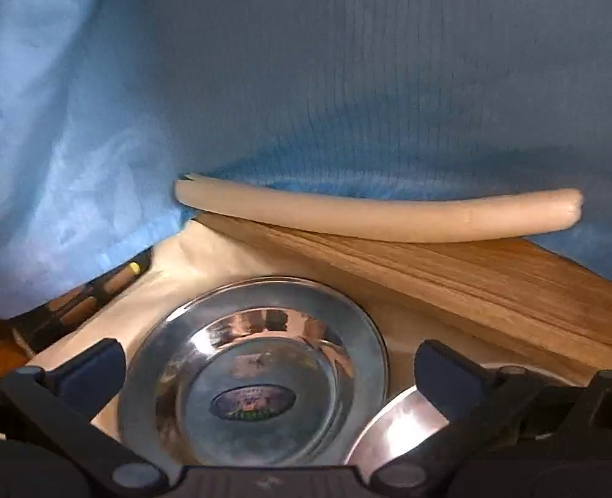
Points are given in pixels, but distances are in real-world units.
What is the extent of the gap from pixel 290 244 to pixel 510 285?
123 millimetres

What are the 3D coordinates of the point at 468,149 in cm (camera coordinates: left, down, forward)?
(-8.6, -5.1, 22.3)

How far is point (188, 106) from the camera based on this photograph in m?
0.256

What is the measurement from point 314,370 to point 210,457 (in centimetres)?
7.8

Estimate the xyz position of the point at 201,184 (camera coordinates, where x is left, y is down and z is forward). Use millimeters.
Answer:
(67, -41, 281)

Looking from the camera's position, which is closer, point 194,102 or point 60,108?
point 60,108

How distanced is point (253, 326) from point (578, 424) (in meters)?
0.234

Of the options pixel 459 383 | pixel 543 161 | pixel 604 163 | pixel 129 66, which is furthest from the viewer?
pixel 129 66

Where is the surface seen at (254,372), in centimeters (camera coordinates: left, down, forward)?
(3.1, 7.5, 26.9)

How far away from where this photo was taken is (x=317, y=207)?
0.802ft

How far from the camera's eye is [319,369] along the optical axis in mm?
257

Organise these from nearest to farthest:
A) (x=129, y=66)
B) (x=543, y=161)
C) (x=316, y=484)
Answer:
(x=316, y=484) → (x=543, y=161) → (x=129, y=66)

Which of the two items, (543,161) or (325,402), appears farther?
(325,402)

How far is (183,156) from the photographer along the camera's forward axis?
27.9 cm

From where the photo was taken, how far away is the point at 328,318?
0.881 feet

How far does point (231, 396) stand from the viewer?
259 mm

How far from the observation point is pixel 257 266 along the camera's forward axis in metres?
0.305

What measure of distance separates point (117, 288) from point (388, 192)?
0.756ft

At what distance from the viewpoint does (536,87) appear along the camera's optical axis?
18.2 cm

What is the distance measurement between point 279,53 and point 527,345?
18.6 centimetres

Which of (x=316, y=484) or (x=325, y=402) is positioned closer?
(x=316, y=484)

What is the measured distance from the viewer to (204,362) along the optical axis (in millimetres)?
274
